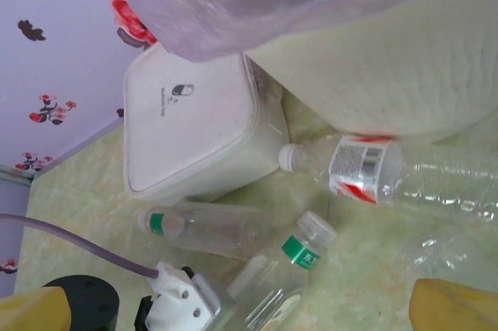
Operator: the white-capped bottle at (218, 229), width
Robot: 5.8 centimetres.
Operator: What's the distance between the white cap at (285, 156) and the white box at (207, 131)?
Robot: 9.7 centimetres.
